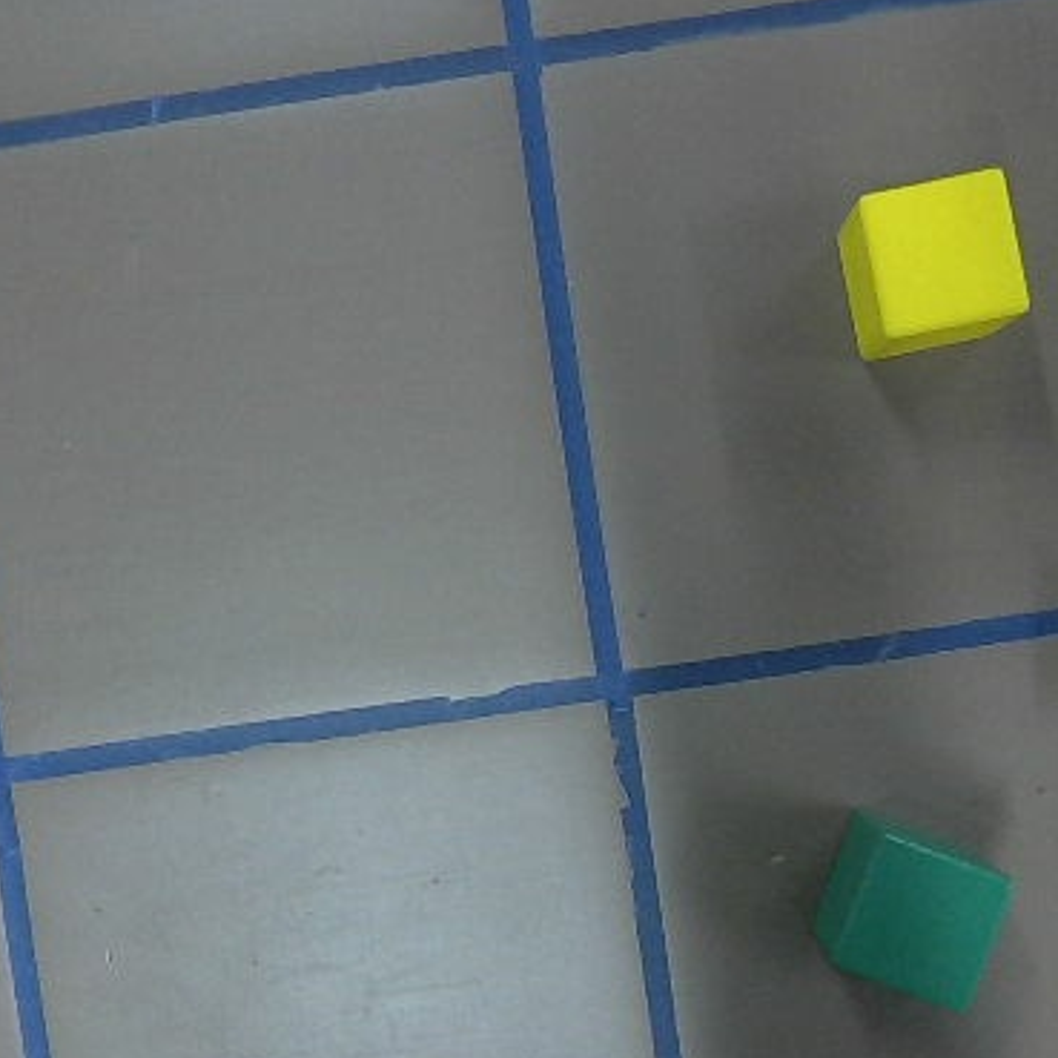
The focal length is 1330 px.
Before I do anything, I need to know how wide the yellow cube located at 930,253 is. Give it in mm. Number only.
58
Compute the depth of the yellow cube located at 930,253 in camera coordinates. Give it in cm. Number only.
44.3
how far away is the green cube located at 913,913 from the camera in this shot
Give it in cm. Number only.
44.8
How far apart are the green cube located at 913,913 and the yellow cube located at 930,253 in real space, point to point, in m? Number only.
0.221
